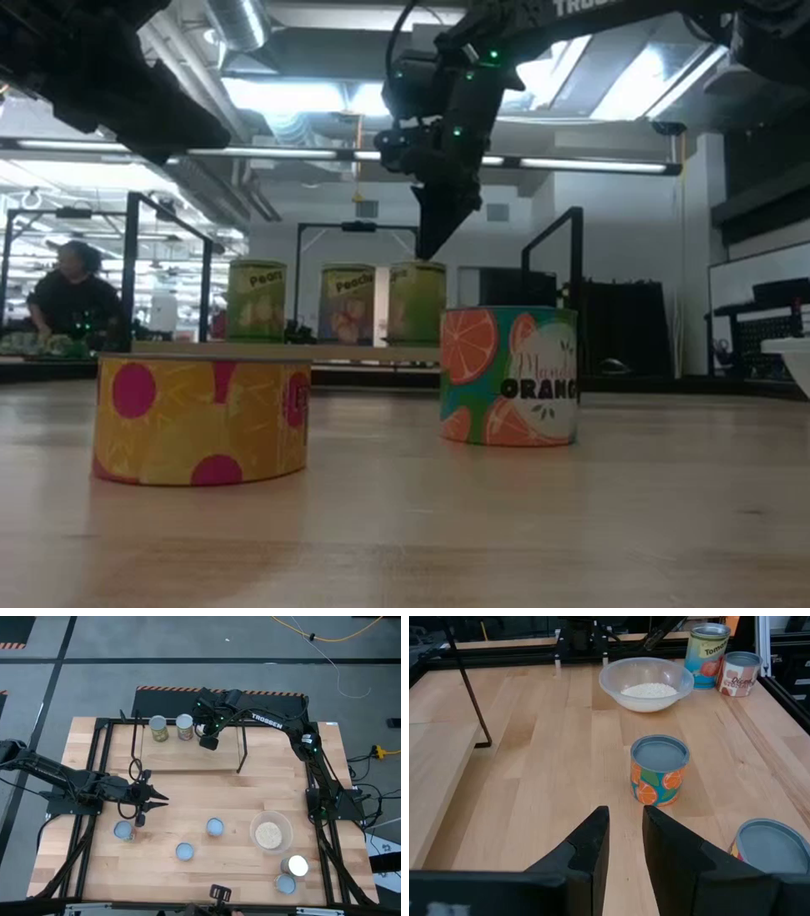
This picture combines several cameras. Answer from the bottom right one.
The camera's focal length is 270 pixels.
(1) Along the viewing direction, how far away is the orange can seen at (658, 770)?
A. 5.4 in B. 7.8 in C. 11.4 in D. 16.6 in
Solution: C.
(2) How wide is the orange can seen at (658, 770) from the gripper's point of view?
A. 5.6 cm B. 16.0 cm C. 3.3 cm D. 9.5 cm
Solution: A.
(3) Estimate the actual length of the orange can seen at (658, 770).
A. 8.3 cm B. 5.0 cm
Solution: A.
